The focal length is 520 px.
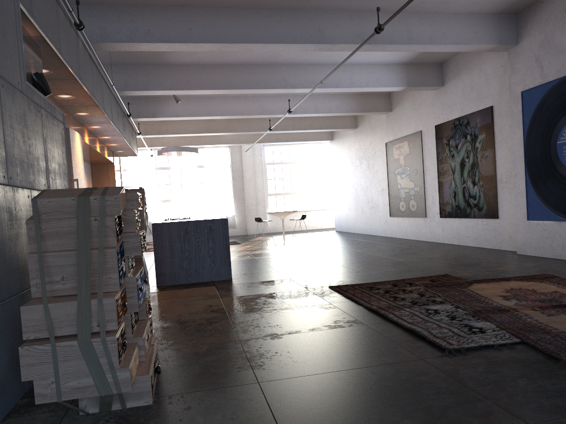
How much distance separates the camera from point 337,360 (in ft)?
11.6

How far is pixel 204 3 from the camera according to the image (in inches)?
291

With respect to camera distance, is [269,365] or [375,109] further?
[375,109]

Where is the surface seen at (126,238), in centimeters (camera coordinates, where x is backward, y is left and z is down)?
(-338, 100, 17)

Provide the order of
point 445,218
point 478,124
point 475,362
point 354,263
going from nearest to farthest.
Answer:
point 475,362
point 354,263
point 478,124
point 445,218

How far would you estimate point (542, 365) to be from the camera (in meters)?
3.10

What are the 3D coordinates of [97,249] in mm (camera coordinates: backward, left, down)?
(-2993, 1047, 213)

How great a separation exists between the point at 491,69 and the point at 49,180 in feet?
26.7

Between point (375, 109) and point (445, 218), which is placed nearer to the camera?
point (445, 218)

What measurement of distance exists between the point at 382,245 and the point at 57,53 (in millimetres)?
8672

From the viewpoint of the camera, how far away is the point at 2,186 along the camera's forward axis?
3.28 metres

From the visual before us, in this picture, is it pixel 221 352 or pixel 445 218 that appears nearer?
pixel 221 352

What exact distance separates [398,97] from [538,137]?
604cm

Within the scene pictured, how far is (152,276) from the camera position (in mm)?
9230

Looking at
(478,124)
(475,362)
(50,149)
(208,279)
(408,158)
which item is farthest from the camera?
(408,158)

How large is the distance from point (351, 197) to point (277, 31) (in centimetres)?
1090

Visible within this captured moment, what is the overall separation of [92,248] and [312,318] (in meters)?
2.49

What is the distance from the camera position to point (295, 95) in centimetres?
1370

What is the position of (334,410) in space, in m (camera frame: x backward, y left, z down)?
(-2.67, -0.27, 1.04)

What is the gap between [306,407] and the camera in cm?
274

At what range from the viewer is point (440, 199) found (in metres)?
11.8

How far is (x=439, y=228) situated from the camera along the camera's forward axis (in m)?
11.9

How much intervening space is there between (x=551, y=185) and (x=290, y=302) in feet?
15.5
